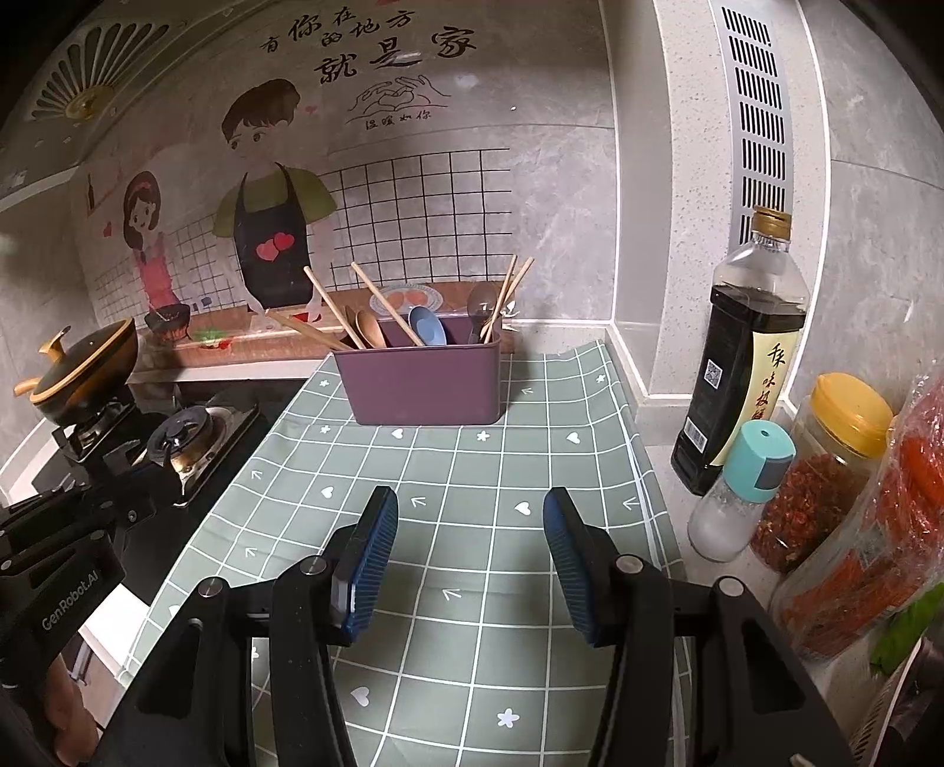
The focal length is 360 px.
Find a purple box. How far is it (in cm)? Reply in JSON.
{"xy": [405, 384], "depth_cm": 39.8}
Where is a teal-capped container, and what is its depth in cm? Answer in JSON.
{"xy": [723, 523], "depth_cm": 22.4}
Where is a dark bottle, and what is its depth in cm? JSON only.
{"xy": [759, 291], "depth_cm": 21.8}
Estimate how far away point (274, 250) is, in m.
0.511
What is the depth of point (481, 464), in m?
0.372
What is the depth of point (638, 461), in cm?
32.5
